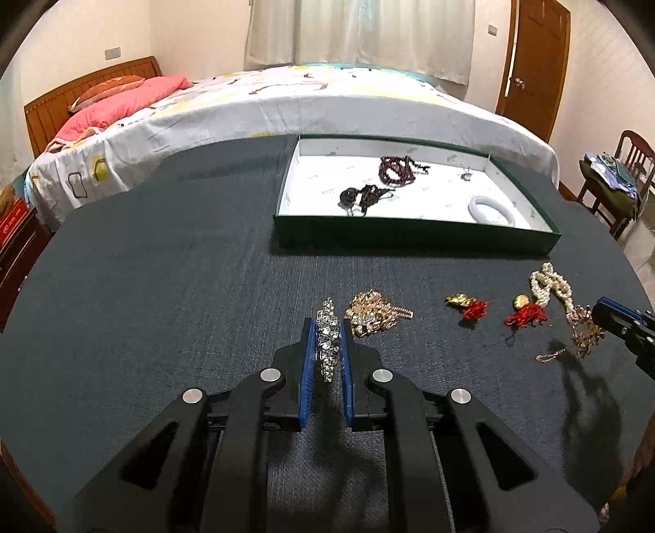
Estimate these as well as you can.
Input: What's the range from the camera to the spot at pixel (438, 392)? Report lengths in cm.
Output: Estimated at 13.8 centimetres.
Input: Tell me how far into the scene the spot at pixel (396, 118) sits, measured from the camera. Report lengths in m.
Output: Maybe 0.468 metres.
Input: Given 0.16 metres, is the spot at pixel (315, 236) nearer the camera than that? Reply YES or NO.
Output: NO
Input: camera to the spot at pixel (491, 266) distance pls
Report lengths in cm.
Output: Depth: 21.5 centimetres.
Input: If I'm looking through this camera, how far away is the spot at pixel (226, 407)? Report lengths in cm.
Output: Estimated at 6.1 centimetres.
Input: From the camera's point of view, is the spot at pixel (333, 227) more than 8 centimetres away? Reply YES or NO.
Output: YES
